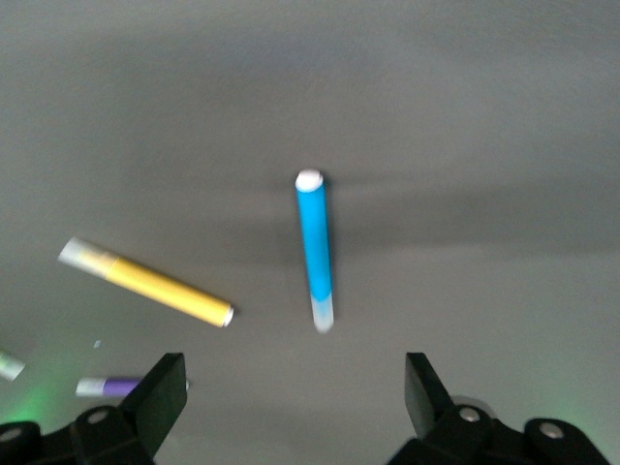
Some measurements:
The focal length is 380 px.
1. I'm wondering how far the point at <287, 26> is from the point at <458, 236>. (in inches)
About 6.2 in.
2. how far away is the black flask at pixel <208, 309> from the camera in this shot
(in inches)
No black flask in view.
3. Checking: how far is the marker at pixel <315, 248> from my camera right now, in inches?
About 9.5 in.
